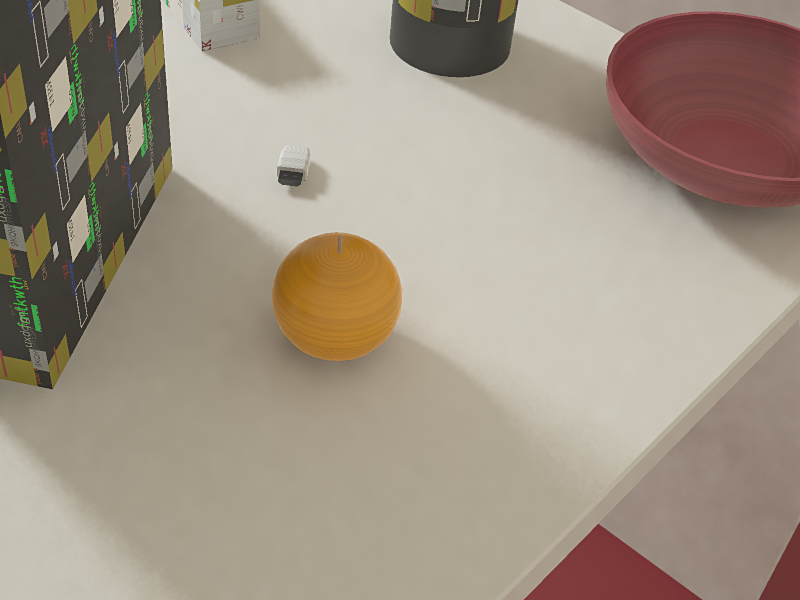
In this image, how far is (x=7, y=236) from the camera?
551 mm

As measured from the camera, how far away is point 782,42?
2.738 feet

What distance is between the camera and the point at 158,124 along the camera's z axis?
27.99 inches

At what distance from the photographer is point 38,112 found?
539 mm

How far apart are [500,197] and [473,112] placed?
89 mm

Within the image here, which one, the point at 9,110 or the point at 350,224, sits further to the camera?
the point at 350,224

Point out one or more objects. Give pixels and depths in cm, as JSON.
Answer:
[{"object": "bowl", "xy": [713, 104], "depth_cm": 84.1}]

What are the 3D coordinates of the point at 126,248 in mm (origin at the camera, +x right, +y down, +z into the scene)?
(-157, -29, 697)

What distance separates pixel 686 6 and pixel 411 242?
44.3cm

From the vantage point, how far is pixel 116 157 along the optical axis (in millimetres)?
651

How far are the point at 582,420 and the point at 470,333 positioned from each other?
0.082 m

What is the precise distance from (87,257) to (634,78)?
1.283 feet

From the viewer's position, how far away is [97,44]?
0.593m

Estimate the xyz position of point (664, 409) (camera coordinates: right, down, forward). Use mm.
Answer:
(140, 58, 646)

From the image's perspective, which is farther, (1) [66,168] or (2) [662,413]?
(2) [662,413]

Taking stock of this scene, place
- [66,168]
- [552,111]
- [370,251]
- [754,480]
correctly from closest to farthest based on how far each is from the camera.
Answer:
[66,168]
[370,251]
[552,111]
[754,480]

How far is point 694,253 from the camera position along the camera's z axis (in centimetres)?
73.7

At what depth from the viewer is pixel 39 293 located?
0.580 meters
